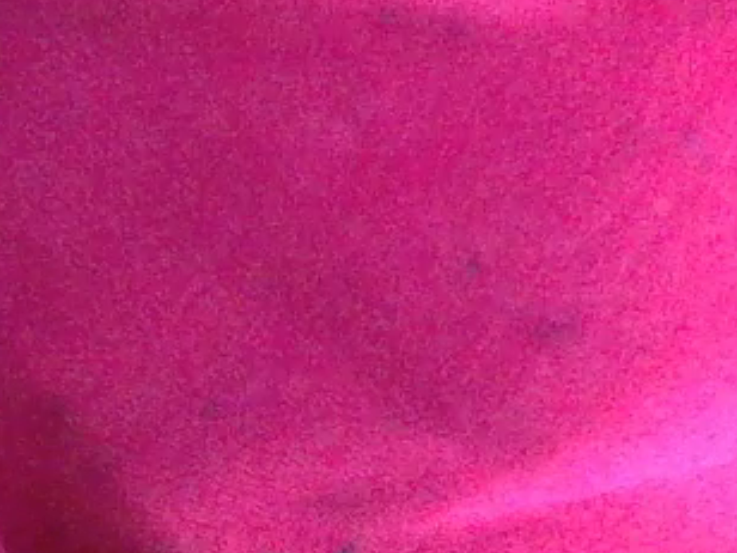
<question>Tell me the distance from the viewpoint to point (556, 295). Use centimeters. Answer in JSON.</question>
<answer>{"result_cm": 9.5}</answer>
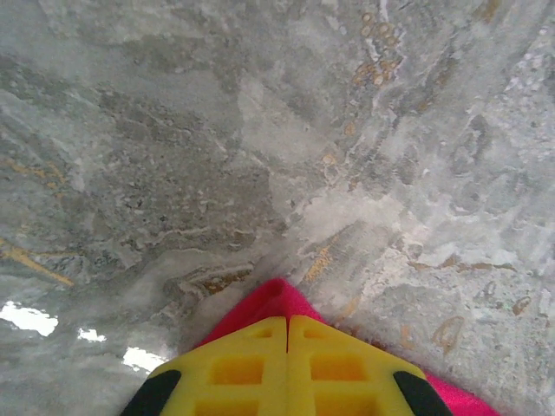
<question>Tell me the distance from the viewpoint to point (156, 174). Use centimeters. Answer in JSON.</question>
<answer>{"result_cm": 7.9}</answer>
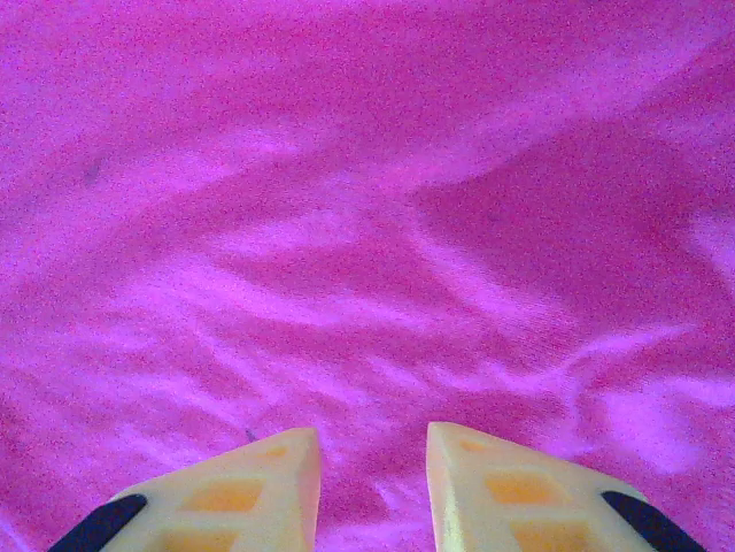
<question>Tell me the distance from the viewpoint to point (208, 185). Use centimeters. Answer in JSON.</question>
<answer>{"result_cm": 15.7}</answer>
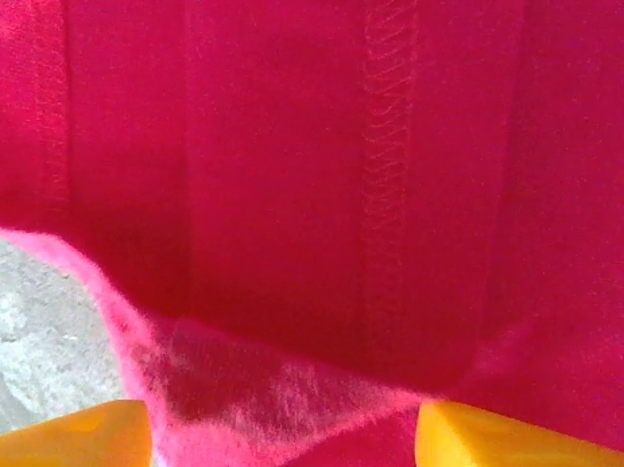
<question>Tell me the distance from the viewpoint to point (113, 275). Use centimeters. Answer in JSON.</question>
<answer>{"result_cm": 10.6}</answer>
